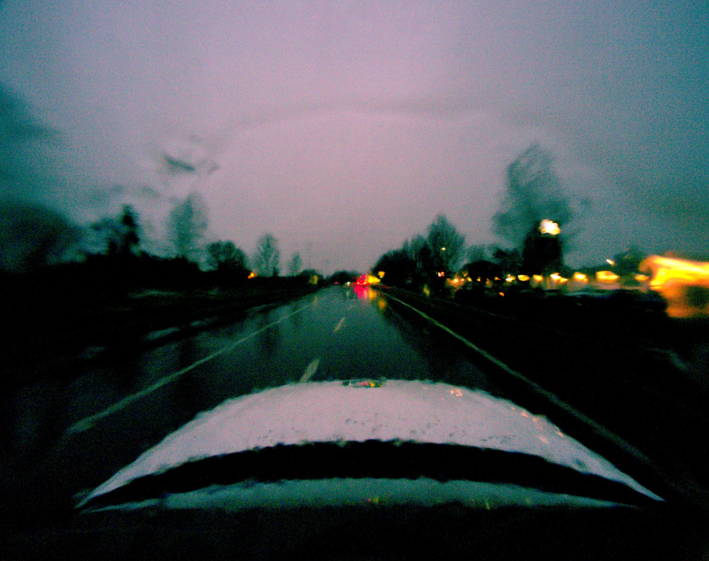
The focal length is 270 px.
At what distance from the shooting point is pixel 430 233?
72.9ft

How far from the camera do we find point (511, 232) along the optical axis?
10.5 metres

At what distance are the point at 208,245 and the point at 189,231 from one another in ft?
4.28

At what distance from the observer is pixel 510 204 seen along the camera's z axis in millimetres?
9746

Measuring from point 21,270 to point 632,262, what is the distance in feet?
237

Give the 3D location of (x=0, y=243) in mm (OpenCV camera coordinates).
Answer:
(-29135, -2843, 21539)

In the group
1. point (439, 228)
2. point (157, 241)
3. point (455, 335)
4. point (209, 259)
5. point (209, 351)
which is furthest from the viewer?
point (439, 228)

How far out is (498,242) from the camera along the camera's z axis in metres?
11.1

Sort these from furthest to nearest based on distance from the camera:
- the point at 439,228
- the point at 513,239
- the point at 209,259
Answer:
the point at 439,228 > the point at 209,259 > the point at 513,239

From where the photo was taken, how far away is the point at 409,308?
13.7 m

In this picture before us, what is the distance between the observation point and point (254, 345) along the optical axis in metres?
6.28

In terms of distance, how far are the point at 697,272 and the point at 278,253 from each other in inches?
1654

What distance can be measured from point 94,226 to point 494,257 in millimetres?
42894

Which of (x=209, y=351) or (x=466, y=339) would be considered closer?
(x=209, y=351)

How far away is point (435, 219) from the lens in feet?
74.6

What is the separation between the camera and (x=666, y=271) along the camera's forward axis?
123 feet

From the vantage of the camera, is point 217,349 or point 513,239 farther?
point 513,239

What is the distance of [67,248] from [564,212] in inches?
1870

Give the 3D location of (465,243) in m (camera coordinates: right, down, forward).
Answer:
(8.36, -2.73, 20.90)

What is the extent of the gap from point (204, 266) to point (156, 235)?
9.56ft

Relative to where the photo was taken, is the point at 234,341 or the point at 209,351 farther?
the point at 234,341

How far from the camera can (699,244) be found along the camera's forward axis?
1055 inches

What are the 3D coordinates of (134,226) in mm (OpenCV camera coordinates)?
(-28257, -6477, 33356)
